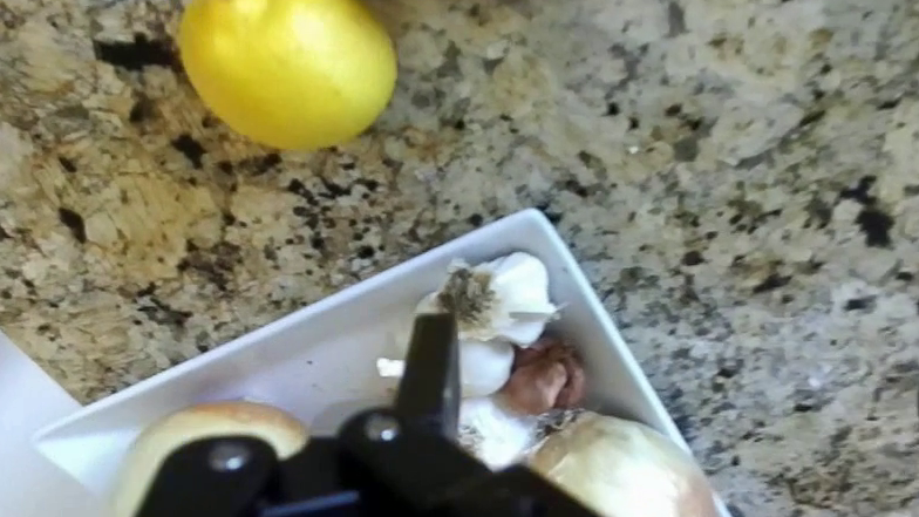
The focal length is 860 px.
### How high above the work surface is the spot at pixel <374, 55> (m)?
0.04 m

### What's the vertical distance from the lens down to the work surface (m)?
0.31 m

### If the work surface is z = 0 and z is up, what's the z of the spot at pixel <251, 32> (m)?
0.06 m

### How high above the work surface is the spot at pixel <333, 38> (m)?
0.05 m

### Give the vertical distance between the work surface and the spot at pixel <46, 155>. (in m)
0.00 m

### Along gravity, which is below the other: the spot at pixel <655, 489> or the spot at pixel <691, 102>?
The spot at pixel <691, 102>

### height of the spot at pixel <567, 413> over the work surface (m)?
0.03 m

